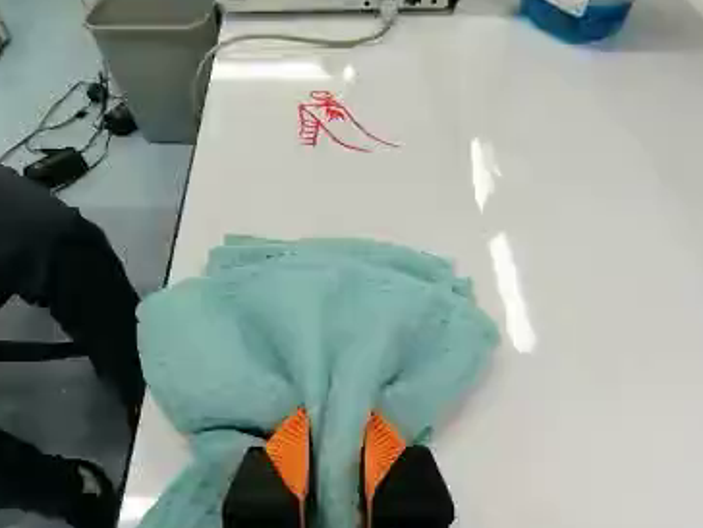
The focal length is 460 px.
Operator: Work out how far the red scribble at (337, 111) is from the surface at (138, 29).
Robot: 50.2 inches
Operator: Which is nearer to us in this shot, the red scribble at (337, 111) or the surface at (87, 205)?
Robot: the red scribble at (337, 111)
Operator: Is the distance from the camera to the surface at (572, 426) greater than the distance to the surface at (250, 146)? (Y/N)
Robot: N
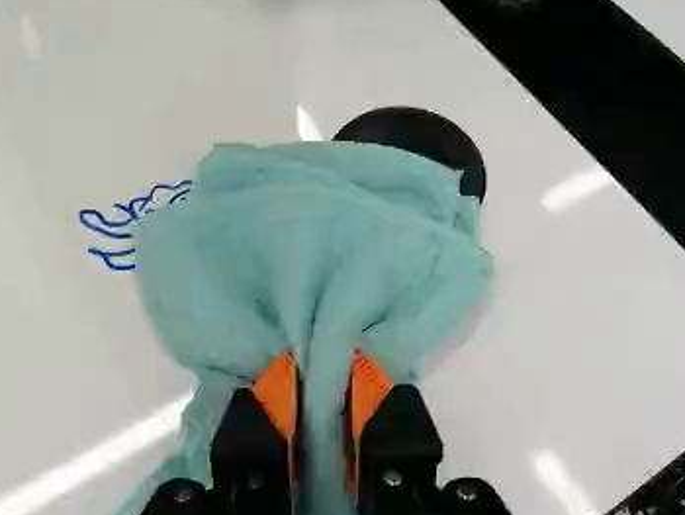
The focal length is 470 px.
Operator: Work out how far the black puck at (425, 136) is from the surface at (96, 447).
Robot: 9.2 inches
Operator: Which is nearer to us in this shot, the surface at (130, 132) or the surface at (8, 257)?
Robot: the surface at (8, 257)
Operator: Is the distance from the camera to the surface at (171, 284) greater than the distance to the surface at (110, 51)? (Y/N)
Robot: N
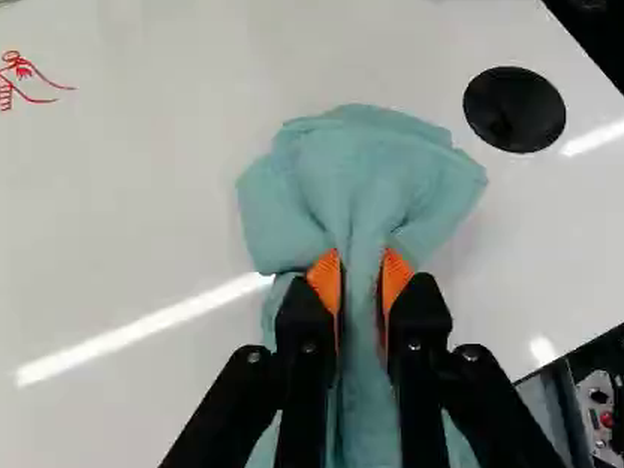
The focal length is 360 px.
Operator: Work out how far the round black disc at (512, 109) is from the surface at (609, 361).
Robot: 32.6 inches
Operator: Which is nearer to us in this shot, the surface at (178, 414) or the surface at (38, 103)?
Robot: the surface at (178, 414)
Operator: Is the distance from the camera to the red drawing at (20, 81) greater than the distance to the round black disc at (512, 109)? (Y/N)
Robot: Y
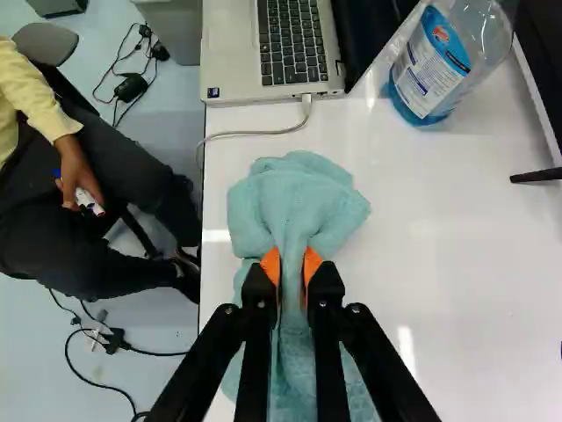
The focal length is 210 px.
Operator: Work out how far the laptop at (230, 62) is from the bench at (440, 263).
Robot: 16.8 inches
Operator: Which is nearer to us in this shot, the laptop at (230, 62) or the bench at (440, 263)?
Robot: the bench
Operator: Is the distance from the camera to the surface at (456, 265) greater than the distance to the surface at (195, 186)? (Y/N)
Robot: N
